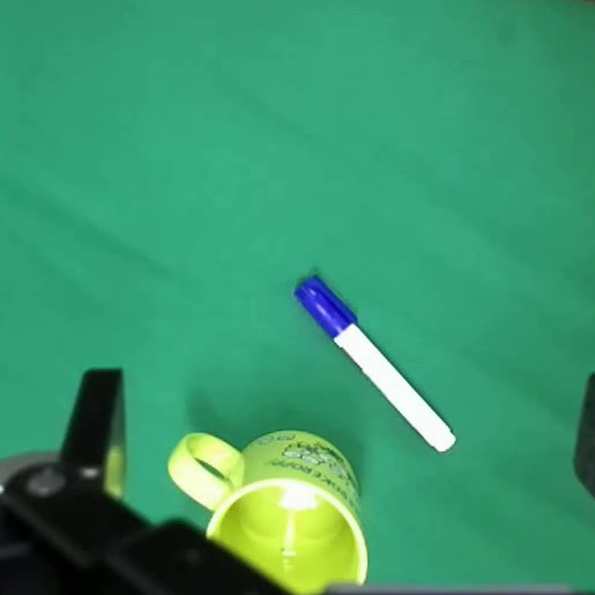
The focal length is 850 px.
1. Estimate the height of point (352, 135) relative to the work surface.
0.0 cm
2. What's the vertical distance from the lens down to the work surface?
51.8 cm
